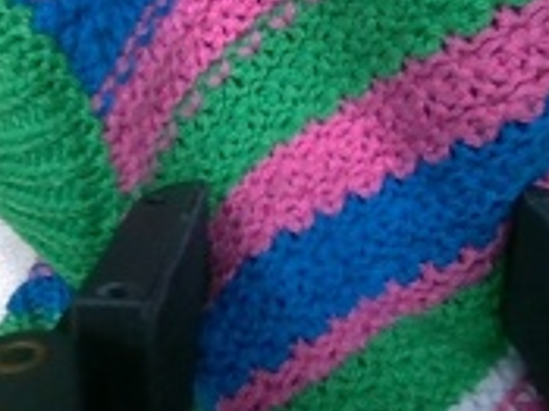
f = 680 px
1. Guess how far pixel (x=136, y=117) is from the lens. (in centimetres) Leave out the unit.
9.5
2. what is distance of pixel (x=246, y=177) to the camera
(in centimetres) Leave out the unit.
9.1
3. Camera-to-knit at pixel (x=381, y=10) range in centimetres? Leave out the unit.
8.6
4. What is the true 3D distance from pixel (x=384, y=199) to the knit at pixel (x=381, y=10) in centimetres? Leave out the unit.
2.4
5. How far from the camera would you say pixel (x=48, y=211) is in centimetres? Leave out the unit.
9.6
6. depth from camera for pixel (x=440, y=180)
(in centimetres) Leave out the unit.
9.0
